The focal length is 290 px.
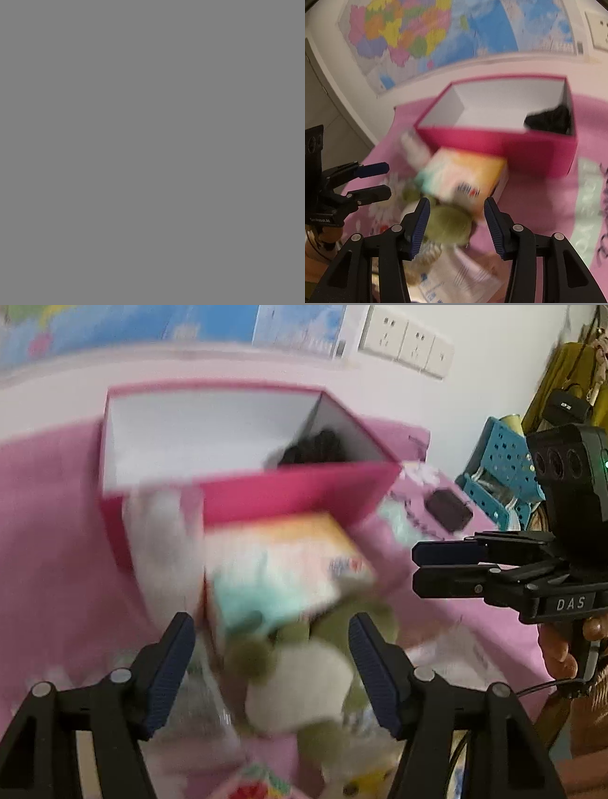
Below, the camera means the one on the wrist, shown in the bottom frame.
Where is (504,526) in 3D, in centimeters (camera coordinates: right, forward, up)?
(62.5, 73.5, 7.2)

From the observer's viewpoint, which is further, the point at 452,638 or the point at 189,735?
the point at 452,638

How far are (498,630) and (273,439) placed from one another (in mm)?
396

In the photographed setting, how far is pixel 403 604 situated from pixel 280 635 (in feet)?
0.51

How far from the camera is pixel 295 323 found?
0.30 metres

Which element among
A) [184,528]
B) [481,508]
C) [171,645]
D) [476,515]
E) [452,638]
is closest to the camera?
[171,645]

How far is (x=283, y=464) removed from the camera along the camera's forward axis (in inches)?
13.25

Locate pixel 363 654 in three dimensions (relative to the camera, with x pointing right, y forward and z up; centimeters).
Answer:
(2.1, 9.4, -3.5)

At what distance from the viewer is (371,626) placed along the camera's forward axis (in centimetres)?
10.2

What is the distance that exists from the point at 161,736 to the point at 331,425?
383 millimetres

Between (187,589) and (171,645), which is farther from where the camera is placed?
(187,589)

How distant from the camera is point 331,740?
13.3 cm

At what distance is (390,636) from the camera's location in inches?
7.03

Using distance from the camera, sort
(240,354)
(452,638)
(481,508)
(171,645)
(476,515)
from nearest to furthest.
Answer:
(171,645), (452,638), (240,354), (476,515), (481,508)

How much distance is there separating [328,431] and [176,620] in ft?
1.06

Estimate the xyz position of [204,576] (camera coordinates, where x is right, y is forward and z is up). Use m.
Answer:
(-0.062, 0.175, -0.015)

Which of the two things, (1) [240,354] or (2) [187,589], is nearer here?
(2) [187,589]

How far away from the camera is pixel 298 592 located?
0.604 ft

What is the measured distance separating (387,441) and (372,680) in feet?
1.76

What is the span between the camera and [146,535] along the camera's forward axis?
0.12m

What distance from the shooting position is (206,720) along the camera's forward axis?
0.503 ft

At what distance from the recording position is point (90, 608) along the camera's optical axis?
0.582ft

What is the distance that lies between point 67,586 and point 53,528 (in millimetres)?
83
